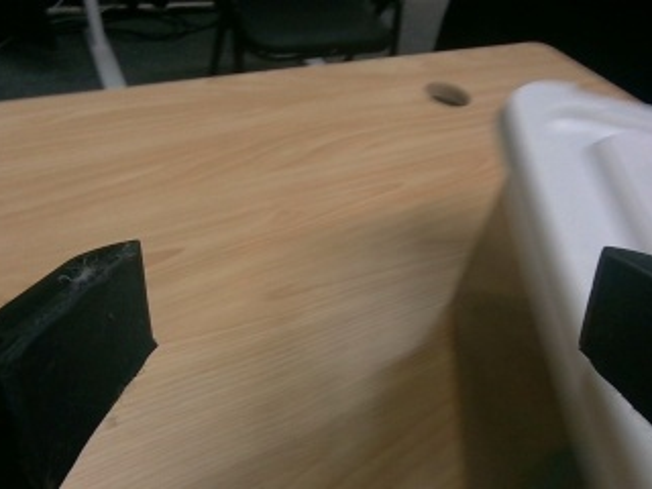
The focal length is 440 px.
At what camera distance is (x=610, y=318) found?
0.082 meters

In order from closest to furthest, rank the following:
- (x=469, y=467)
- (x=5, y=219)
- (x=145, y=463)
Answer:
(x=145, y=463) < (x=469, y=467) < (x=5, y=219)

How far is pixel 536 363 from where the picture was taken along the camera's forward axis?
26.4 centimetres

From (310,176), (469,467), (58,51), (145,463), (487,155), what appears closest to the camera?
(145,463)

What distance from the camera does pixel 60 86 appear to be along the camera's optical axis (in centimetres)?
141.8

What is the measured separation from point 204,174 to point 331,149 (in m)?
0.108

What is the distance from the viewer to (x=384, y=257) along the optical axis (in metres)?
0.301

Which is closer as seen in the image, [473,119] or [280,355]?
[280,355]

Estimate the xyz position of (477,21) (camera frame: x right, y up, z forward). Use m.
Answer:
(0.421, 0.619, 1.222)

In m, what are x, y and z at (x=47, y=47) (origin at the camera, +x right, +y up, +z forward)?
(-0.991, 0.701, 1.559)

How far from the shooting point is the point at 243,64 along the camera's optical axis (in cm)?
98.1

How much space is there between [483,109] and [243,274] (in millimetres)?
330

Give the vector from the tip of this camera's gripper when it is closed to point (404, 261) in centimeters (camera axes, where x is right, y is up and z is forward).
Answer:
(4.4, -0.4, 18.8)

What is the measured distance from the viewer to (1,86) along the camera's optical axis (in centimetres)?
137.1

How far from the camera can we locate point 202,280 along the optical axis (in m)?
0.266

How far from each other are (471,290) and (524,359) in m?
0.053

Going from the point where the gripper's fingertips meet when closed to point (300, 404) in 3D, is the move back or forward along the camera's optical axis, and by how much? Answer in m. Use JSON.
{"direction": "forward", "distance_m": 0.111}

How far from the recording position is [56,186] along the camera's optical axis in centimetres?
29.9

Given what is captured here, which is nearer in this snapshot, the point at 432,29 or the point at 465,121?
the point at 465,121

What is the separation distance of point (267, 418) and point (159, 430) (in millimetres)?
51

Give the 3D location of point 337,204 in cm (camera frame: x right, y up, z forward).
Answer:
(0.8, 2.9, 32.9)

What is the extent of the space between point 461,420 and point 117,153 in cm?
29.6

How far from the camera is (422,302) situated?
0.919ft

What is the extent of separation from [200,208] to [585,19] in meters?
1.016

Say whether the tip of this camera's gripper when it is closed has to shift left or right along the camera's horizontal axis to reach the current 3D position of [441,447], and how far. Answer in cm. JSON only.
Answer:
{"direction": "right", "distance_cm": 4.9}

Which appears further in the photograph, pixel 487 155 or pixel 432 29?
pixel 432 29

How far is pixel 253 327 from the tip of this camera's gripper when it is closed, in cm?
15.1
